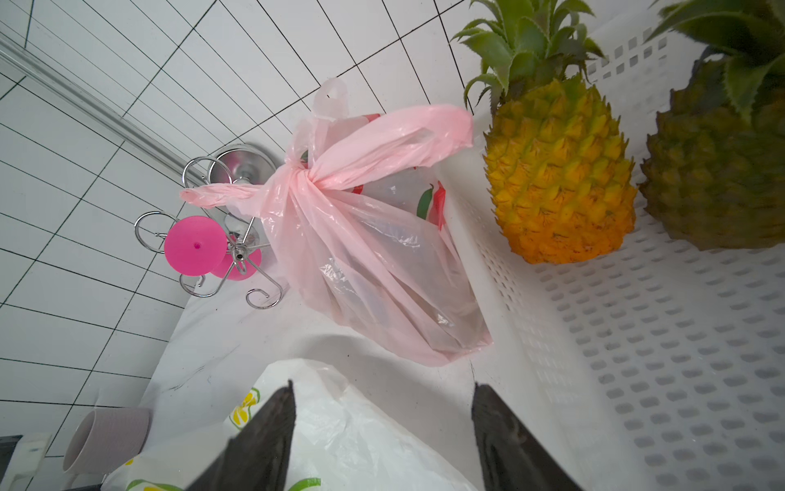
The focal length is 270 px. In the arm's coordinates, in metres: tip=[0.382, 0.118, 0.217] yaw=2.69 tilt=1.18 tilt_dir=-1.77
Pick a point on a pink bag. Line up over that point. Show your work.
Pink bag: pixel (372, 264)
Where the gripper would land: (504, 442)
Error right in the picture ≈ -0.041 m
Error up in the picture ≈ 0.097 m
Picture right, in the arm's axes = (cos(yaw), sin(yaw)) = (cos(2.69), sin(2.69)) = (-0.900, 0.436)
Picture up, in the arm's axes = (-sin(yaw), cos(yaw)) = (-0.436, -0.900)
Move = error right × picture right + error up × picture up = -0.041 × (-0.900, 0.436) + 0.097 × (-0.436, -0.900) = (-0.005, -0.105) m
New position = tip + move = (0.382, 0.118) + (-0.005, -0.105) = (0.377, 0.013) m
Length of the move = √((-0.005)² + (-0.105)²) = 0.105 m
Already lined up (within 0.02 m)? 0.105 ≥ 0.02, so no
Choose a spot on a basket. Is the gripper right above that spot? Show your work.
Basket: pixel (639, 338)
Where the gripper would land: (504, 442)
Error right in the picture ≈ 0.118 m
Error up in the picture ≈ 0.061 m
Picture right, in the arm's axes = (cos(yaw), sin(yaw)) = (cos(2.69), sin(2.69)) = (-0.900, 0.436)
Picture up, in the arm's axes = (-sin(yaw), cos(yaw)) = (-0.436, -0.900)
Move = error right × picture right + error up × picture up = 0.118 × (-0.900, 0.436) + 0.061 × (-0.436, -0.900) = (-0.133, -0.003) m
New position = tip + move = (0.382, 0.118) + (-0.133, -0.003) = (0.249, 0.115) m
Length of the move = √((-0.133)² + (-0.003)²) = 0.133 m
Lined up (within 0.02 m)? 0.133 ≥ 0.02, so no
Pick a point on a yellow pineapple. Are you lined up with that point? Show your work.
Yellow pineapple: pixel (562, 193)
Where the gripper would land: (504, 442)
Error right in the picture ≈ 0.094 m
Error up in the picture ≈ 0.127 m
Picture right, in the arm's axes = (cos(yaw), sin(yaw)) = (cos(2.69), sin(2.69)) = (-0.900, 0.436)
Picture up, in the arm's axes = (-sin(yaw), cos(yaw)) = (-0.436, -0.900)
Move = error right × picture right + error up × picture up = 0.094 × (-0.900, 0.436) + 0.127 × (-0.436, -0.900) = (-0.140, -0.073) m
New position = tip + move = (0.382, 0.118) + (-0.140, -0.073) = (0.242, 0.045) m
Length of the move = √((-0.140)² + (-0.073)²) = 0.158 m
Lined up (within 0.02 m)? 0.158 ≥ 0.02, so no
